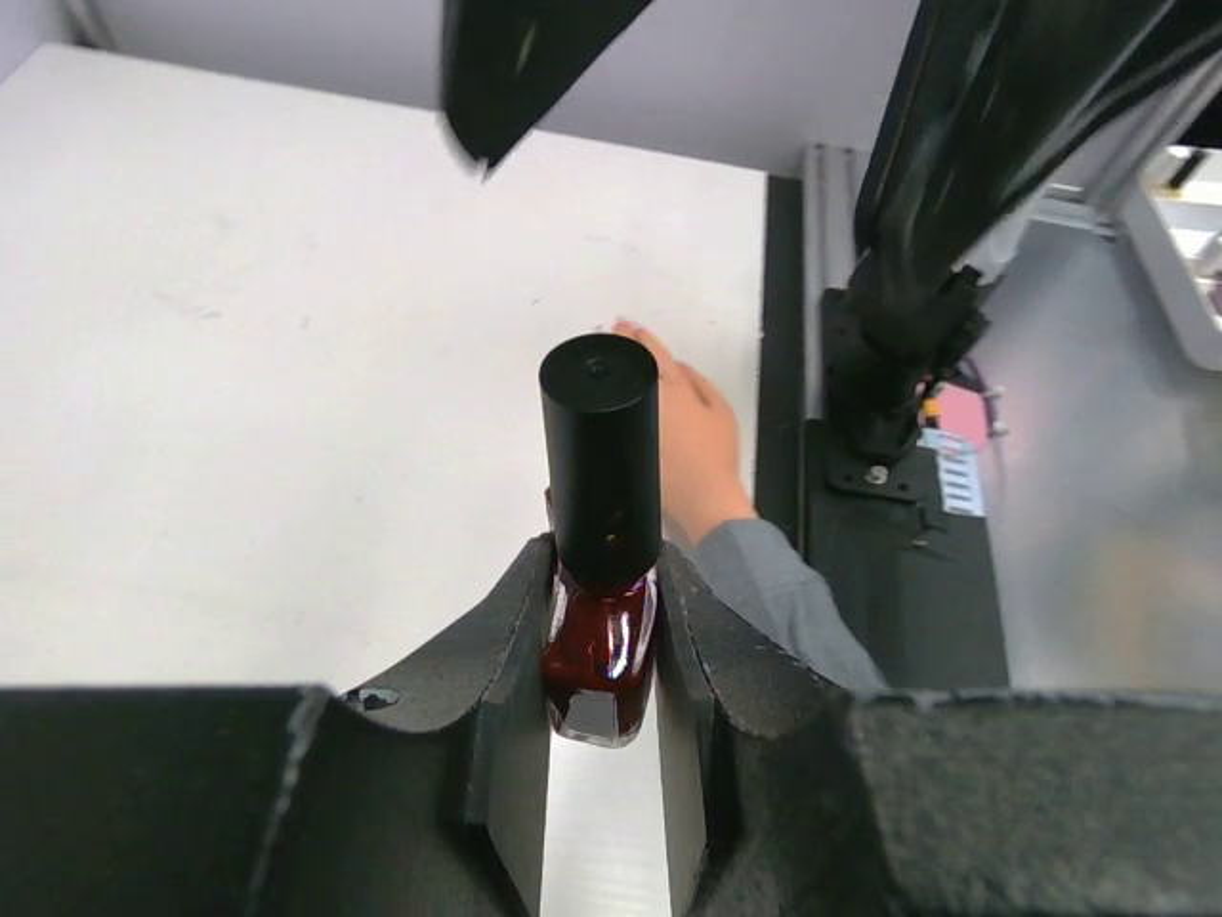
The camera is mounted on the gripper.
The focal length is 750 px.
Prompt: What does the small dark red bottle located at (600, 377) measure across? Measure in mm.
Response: 15

